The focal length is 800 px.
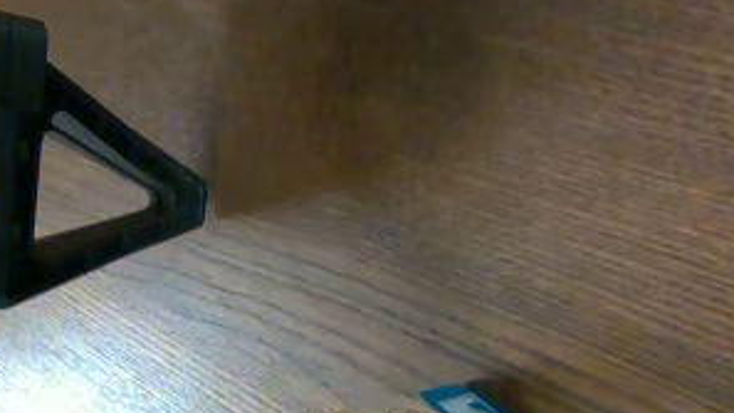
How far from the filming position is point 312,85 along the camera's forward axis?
246 mm

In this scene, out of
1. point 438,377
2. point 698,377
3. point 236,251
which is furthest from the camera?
point 236,251

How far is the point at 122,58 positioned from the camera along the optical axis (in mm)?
281

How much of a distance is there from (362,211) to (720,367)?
95mm

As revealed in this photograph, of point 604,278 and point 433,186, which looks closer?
point 604,278

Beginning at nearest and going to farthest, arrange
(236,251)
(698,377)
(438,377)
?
(698,377)
(438,377)
(236,251)

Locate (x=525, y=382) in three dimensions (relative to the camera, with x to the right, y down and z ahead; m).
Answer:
(0.038, 0.045, 0.211)

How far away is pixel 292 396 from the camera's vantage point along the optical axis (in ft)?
0.79

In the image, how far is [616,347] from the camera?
0.667 ft

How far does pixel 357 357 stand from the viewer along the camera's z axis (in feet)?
0.76

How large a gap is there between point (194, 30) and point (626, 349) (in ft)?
0.54

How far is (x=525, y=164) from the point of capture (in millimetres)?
217

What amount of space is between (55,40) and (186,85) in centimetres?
7.0

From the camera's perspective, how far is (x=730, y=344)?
194 mm

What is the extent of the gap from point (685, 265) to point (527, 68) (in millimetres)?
61

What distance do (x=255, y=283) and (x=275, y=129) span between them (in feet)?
0.16

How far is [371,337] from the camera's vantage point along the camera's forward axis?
230 millimetres

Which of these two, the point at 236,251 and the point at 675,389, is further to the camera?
the point at 236,251

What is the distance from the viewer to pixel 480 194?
0.724 ft

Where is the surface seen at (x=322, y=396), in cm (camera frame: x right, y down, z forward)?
(-1.4, 5.6, 23.5)

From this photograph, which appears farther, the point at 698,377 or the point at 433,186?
the point at 433,186

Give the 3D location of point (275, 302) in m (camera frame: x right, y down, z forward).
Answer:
(-0.029, 0.030, 0.245)

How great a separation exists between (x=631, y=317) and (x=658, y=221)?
0.076 feet
